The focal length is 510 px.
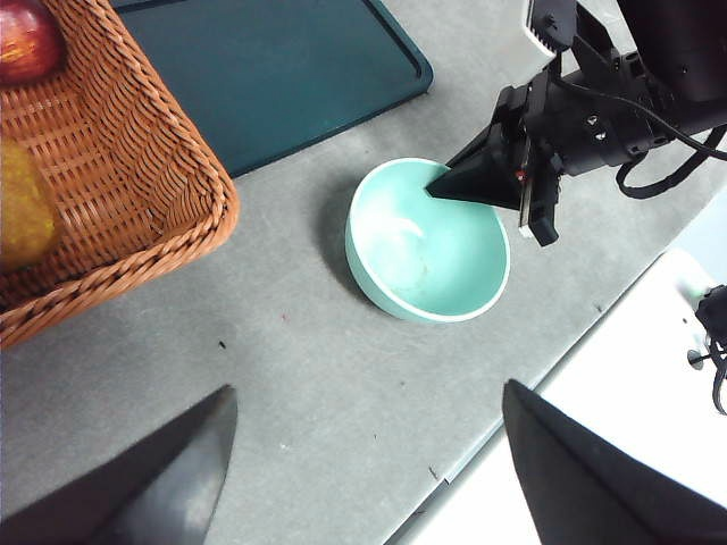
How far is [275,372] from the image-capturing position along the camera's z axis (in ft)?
1.064

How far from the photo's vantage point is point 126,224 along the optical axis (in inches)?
12.39

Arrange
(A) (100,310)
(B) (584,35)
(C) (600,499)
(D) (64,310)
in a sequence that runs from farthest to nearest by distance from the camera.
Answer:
(A) (100,310)
(B) (584,35)
(D) (64,310)
(C) (600,499)

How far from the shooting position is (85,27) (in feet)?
1.016

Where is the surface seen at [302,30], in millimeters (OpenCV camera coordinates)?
(-59, -209, 444)

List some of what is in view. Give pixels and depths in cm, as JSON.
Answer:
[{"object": "flat dark teal plate", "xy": [285, 68], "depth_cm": 41.9}]

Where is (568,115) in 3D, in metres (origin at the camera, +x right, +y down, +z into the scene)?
(0.113, -0.091, 0.299)

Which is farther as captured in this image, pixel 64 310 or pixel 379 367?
pixel 379 367

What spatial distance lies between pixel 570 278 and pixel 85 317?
0.375 metres

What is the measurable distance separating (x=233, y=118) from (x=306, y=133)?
55 mm

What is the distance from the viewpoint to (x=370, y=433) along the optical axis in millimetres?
333

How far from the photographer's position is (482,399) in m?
0.375

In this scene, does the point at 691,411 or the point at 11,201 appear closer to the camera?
the point at 11,201

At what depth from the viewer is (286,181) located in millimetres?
383

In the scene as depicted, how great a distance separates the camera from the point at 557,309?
1.430 feet

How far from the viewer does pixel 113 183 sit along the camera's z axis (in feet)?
1.062

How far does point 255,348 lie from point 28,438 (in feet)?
0.408

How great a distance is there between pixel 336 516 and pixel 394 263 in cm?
17.8
